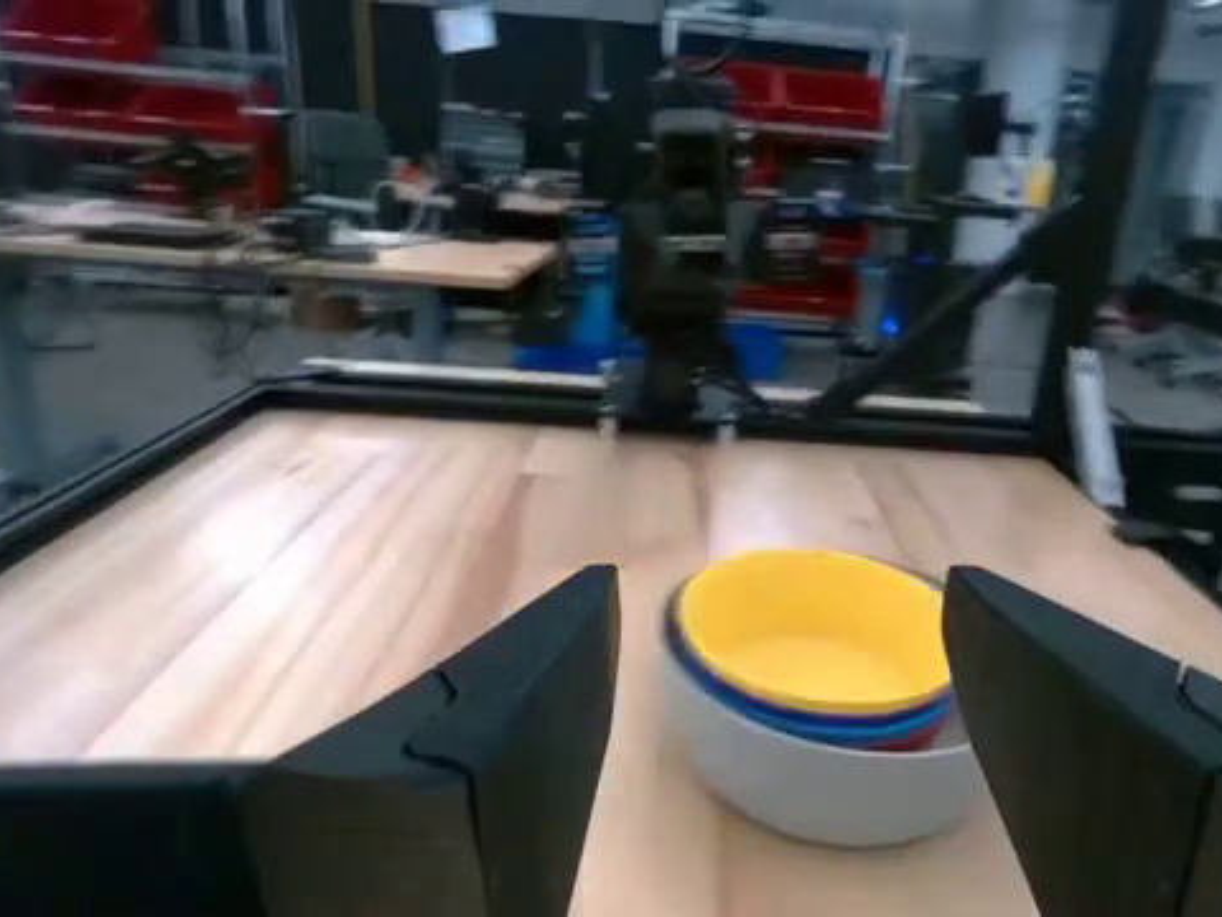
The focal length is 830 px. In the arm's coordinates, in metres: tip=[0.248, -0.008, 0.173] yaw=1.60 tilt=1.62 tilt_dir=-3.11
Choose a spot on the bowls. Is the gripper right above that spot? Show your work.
Bowls: pixel (780, 719)
Where the gripper would land: below the picture
Gap right in the picture ~ 0.026 m
Gap up in the picture ~ 0.156 m
Picture right, in the arm's axes = (cos(yaw), sin(yaw)) = (cos(1.60), sin(1.60)) = (-0.029, 1.000)
Picture up, in the arm's axes = (-sin(yaw), cos(yaw)) = (-1.000, -0.029)
Move = gap right * picture right + gap up * picture up = 0.026 * (-0.029, 1.000) + 0.156 * (-1.000, -0.029) = (-0.157, 0.021) m
Target = tip + move = (0.248, -0.008) + (-0.157, 0.021) = (0.091, 0.013) m
Distance to move = sqrt((-0.157)**2 + 0.021**2) = 0.158 m
Lined up (within 0.02 m)? 0.158 >= 0.02, so no
